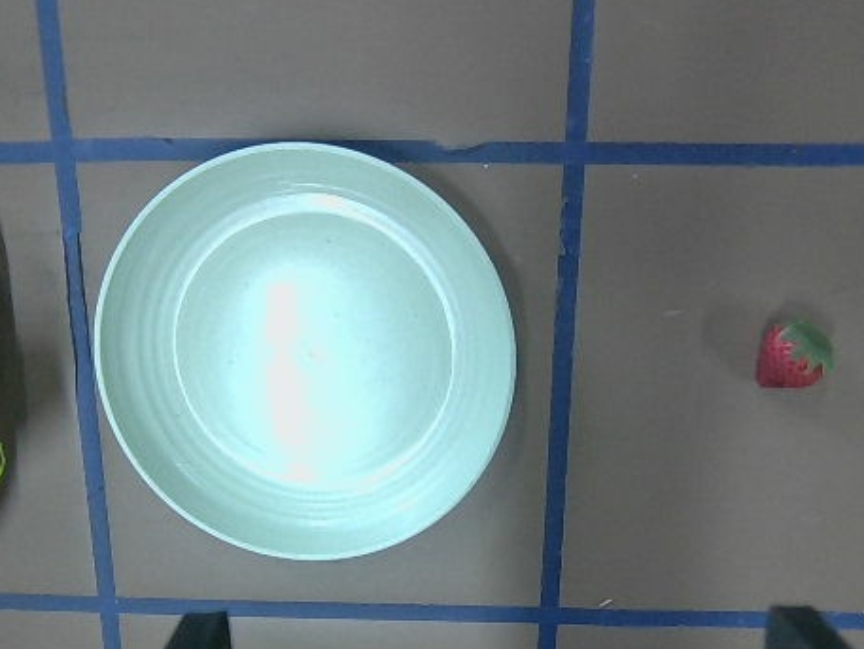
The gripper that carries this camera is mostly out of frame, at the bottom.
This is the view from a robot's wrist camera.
How should the jaws travel relative to themselves to get to the pale mint plate at (307,333)? Answer in cm. Digits only. Count right and down and forward as positive.
-7.8, -2.0, 27.5

Is the strawberry at (798,352) positioned less than 71 centimetres from the arm's fingertips?
yep

